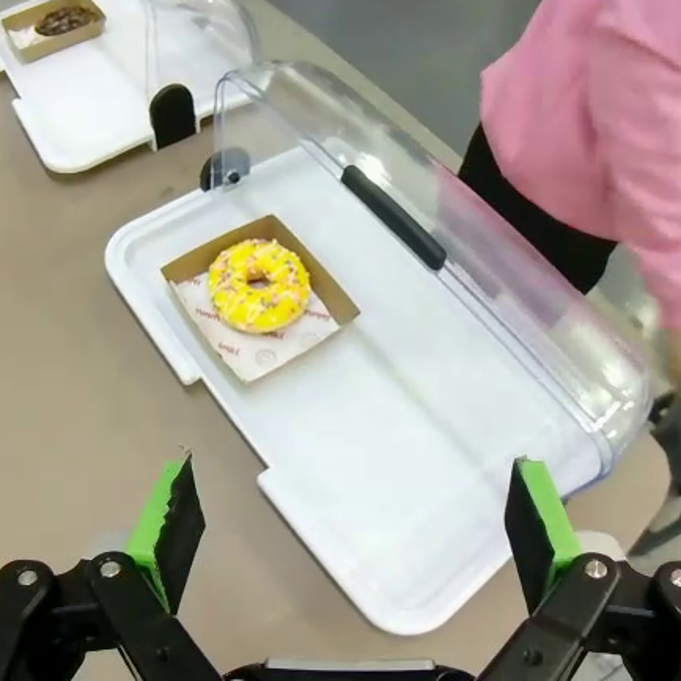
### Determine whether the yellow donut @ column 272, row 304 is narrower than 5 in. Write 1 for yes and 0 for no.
1

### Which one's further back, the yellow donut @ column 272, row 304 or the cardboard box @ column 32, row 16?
The cardboard box.

